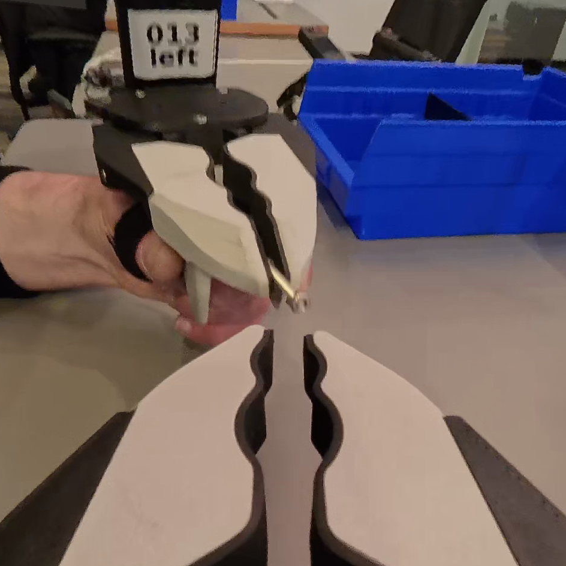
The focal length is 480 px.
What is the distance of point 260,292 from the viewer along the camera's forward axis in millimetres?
153

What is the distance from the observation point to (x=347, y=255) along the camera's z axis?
0.419 metres

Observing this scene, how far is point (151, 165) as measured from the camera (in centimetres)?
19.3

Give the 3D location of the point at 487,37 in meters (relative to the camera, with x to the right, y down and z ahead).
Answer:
(1.873, -2.185, 4.844)

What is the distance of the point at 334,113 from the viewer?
22.75 inches

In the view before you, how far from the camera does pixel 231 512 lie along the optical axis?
70 millimetres

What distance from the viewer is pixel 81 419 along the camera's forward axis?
0.251 meters

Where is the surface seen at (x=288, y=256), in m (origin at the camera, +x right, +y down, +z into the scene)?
(0.002, -0.007, 0.158)

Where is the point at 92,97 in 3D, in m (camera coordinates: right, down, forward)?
(-0.388, -0.365, 1.068)

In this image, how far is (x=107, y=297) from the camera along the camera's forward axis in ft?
1.135

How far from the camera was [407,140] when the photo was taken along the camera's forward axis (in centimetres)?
38.6

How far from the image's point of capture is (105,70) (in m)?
1.154
